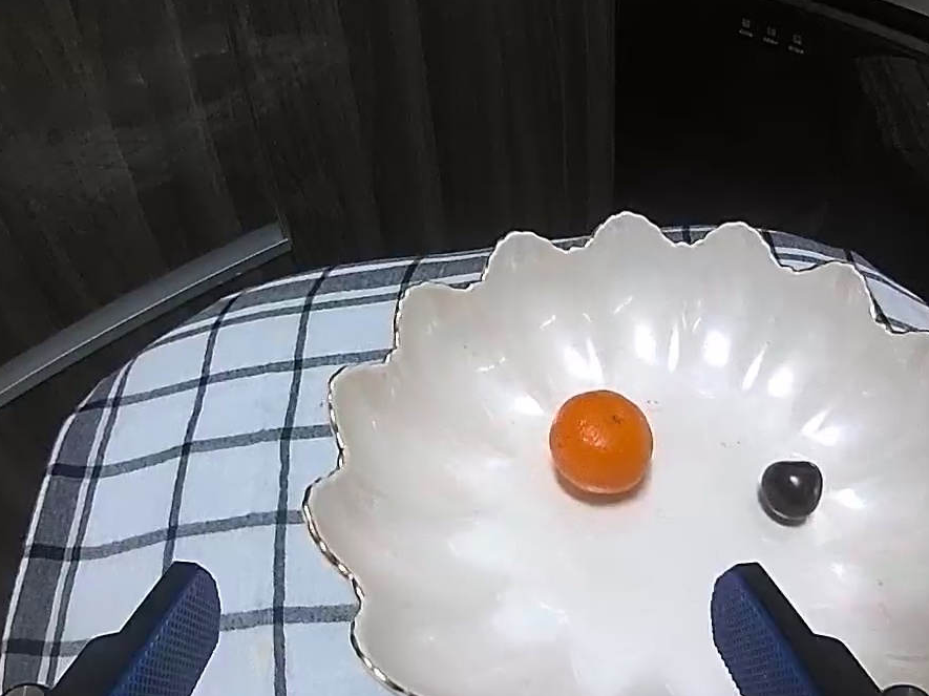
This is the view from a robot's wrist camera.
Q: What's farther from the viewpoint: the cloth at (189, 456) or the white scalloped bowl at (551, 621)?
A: cloth
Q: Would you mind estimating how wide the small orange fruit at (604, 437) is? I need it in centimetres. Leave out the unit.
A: 4.6
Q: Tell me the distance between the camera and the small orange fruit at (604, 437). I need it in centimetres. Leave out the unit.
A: 27.2
